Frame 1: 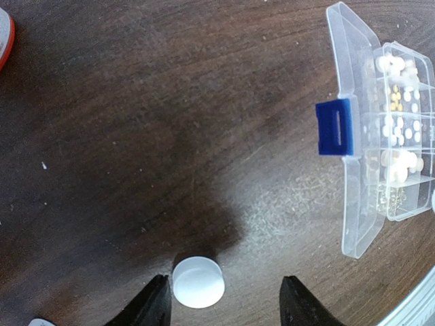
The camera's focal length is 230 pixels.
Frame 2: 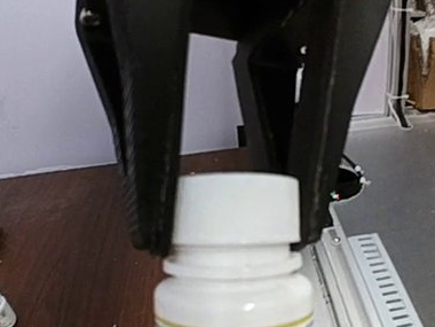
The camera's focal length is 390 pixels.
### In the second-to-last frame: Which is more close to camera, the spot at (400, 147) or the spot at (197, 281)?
The spot at (197, 281) sits closer.

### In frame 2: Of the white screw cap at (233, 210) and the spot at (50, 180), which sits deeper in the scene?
That's the spot at (50, 180).

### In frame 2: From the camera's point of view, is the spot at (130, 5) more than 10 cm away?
no

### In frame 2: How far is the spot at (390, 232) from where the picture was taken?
44.2 cm, roughly.

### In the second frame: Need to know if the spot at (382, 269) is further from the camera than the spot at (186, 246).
yes

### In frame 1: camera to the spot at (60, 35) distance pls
Roughly 9.2 cm from the viewpoint.

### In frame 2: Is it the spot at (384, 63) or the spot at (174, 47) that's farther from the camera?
The spot at (384, 63) is the farther one.

